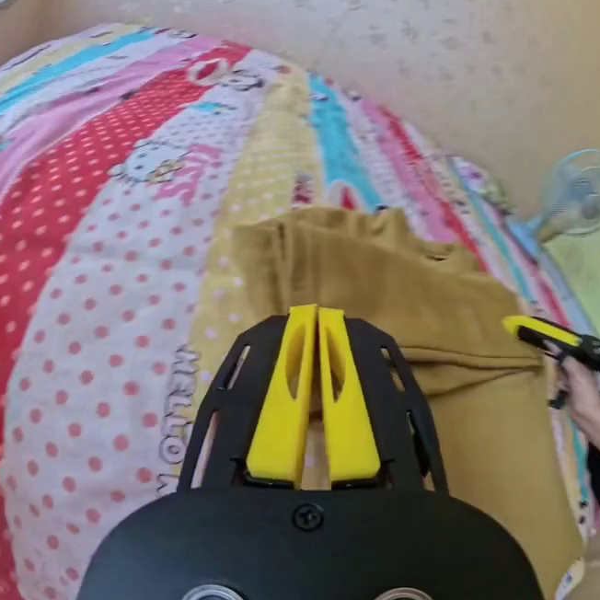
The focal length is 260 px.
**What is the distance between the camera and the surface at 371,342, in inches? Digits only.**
4

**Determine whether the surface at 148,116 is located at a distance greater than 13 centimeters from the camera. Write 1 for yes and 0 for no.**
1

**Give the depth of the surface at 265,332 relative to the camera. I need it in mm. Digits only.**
105

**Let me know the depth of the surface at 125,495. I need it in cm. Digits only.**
8

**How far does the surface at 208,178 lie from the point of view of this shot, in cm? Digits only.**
21

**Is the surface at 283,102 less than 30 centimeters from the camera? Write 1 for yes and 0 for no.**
0

